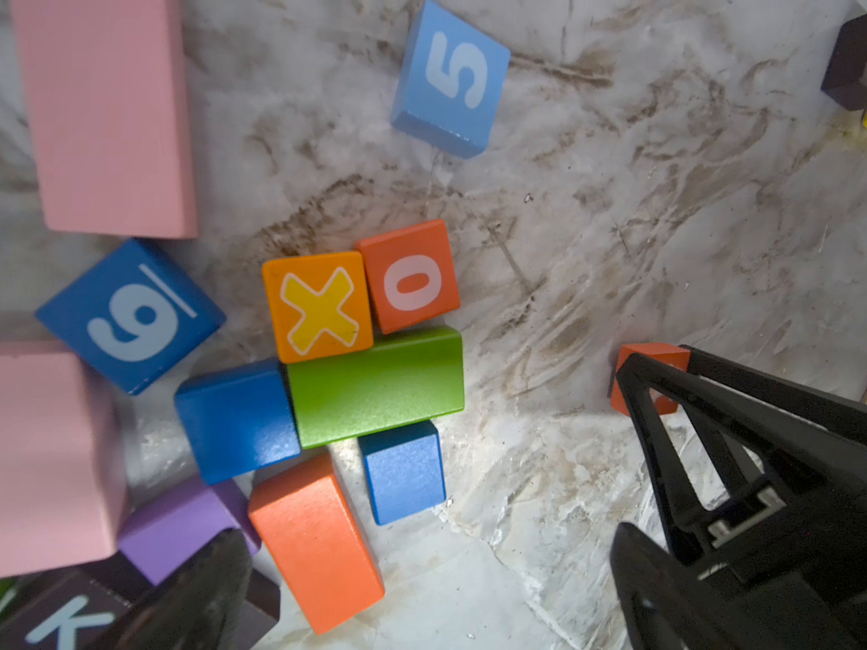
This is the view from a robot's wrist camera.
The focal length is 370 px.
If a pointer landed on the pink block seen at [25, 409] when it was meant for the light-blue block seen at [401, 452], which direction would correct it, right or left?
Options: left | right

right

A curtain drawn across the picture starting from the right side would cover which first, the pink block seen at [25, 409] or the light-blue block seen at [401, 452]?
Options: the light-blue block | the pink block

the light-blue block

